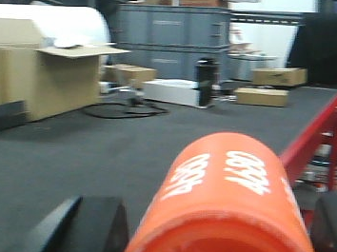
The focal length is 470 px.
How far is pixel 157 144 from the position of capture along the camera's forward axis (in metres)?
1.39

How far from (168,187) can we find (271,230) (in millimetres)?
39

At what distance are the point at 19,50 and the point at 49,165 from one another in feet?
1.76

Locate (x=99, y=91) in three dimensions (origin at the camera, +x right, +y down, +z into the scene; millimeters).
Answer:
(-288, -149, 1998)

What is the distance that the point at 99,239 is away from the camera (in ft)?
0.32

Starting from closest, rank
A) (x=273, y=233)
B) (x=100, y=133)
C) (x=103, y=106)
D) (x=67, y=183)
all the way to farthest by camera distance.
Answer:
(x=273, y=233) → (x=67, y=183) → (x=100, y=133) → (x=103, y=106)

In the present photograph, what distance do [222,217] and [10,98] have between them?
1.59 m

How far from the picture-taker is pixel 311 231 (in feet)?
0.35

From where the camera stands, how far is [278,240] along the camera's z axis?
0.09 metres

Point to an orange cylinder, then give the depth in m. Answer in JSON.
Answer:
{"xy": [223, 244], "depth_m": 0.095}

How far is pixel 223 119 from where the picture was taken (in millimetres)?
1729

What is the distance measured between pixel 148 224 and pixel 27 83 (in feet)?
5.07

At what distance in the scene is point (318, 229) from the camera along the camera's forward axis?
0.10 m

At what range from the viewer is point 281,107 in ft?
6.58

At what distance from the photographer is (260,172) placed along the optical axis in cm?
12.8

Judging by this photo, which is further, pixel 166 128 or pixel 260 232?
pixel 166 128

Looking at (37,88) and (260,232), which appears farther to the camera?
(37,88)

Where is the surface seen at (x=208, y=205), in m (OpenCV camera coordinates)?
(0.008, 0.016, 0.098)
